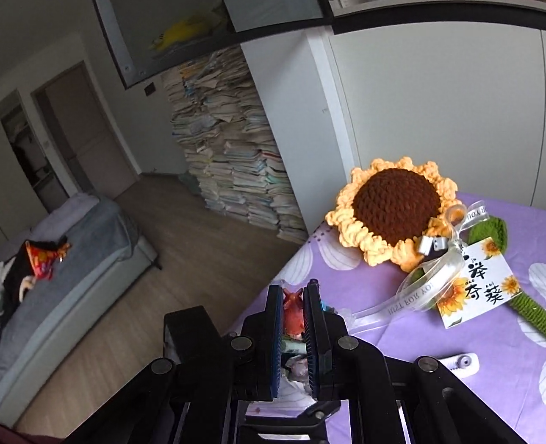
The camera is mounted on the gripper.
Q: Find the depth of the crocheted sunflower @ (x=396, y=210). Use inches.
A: Its depth is about 12.5 in.
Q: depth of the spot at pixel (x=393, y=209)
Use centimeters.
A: 32.0 cm from the camera.
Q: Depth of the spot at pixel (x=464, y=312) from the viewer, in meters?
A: It's about 0.217 m away.
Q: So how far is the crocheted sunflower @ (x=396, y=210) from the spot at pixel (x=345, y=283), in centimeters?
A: Close to 12.0 cm.
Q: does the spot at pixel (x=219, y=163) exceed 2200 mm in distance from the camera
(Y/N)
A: N.
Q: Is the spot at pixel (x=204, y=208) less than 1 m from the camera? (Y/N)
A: N.
